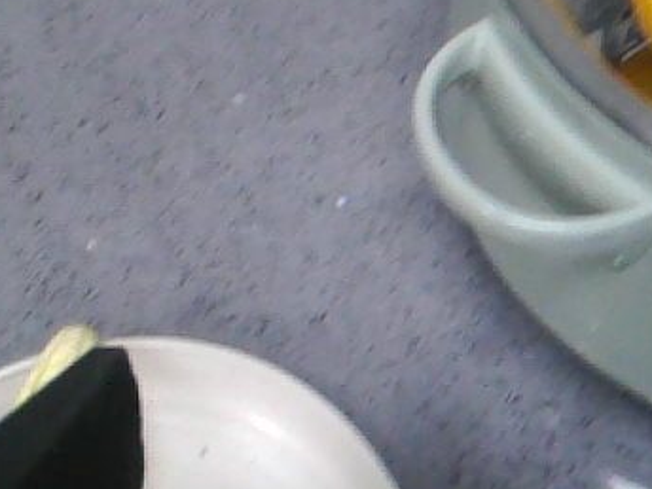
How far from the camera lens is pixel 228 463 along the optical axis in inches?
12.17

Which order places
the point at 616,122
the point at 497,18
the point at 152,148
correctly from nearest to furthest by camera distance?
1. the point at 616,122
2. the point at 497,18
3. the point at 152,148

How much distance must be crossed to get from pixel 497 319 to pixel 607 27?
115 mm

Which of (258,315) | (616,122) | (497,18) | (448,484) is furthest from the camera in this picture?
(258,315)

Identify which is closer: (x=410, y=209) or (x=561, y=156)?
(x=561, y=156)

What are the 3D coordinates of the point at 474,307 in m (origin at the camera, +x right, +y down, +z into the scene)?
(0.053, 0.023, 0.331)

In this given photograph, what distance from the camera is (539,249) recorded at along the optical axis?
0.211 meters

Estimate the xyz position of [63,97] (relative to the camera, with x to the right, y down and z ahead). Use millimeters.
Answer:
(-108, -61, 395)

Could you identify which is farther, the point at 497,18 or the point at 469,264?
the point at 469,264

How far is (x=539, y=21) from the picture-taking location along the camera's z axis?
0.722 ft

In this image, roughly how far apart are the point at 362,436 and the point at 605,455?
8.0 cm

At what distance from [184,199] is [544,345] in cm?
14.6

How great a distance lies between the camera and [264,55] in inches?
15.55

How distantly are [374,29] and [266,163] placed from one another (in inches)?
3.12

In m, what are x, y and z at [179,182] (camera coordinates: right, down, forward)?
(-0.057, -0.024, 0.370)

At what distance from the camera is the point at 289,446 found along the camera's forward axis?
305 mm

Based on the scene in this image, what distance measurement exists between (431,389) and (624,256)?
0.104 meters

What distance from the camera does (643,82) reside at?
332 mm

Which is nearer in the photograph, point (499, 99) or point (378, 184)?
point (499, 99)

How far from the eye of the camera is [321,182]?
0.362 metres

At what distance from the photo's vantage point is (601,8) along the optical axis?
325mm

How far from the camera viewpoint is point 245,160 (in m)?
0.371

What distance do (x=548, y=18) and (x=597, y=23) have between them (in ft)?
0.394
